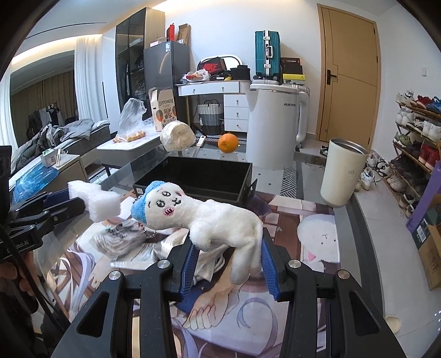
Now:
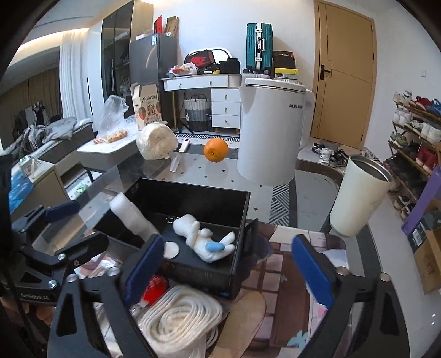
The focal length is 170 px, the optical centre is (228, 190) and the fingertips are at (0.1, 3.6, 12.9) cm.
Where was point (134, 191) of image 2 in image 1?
[164, 165]
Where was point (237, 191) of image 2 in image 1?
[242, 162]
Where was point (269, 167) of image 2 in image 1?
[271, 155]
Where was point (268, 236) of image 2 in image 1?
[267, 201]
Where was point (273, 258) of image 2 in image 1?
[271, 215]
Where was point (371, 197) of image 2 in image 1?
[349, 167]
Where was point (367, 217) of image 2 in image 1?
[350, 186]
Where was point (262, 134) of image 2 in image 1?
[264, 128]
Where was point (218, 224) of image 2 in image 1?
[227, 192]
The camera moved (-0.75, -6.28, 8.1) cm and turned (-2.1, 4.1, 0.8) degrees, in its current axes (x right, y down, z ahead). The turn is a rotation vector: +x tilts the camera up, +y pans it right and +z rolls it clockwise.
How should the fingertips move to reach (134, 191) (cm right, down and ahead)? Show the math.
Match in image 1: (164, 165)
Lens distortion: too large to triangulate
Depth ≈ 23.2 cm
Right of the camera ≈ -14.6 cm
Down from the camera ≈ 0.2 cm
Offset = (right, down, depth) - fingertips = (-14.6, 0.2, 23.2) - (0.1, 3.6, 12.9) = (-14.7, -3.4, 10.3) cm
Between the fingers? no
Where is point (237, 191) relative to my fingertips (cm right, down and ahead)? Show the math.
Match in image 1: (242, 162)
Lens distortion: small
With the camera's turn undone = (242, 162) rotated by (2.1, -4.1, -0.8) degrees = (229, 156)
Disparity in y = 156 - 191 = -35 px
Pixels from centre = 156 - 190 = -34 px
Depth = (focal length × move down - pixels from centre × move ahead) / disparity = (170 × (-6.28) - (-34) × 8.1) / (-35) = (-1067.6 - (-275.4)) / (-35) = -792.2 / (-35) = 22.6 cm
Right of the camera = (x - centre x) × depth / focal length = (237 - 228) × 22.6 / 170 = 1.2 cm
Down from the camera = (y - centre y) × depth / focal length = (191 - 190) × 22.6 / 170 = 0.1 cm
Offset = (right, down, depth) - fingertips = (1.2, 0.1, 22.6) - (0.1, 3.6, 12.9) = (1.1, -3.5, 9.7) cm
Between the fingers? no
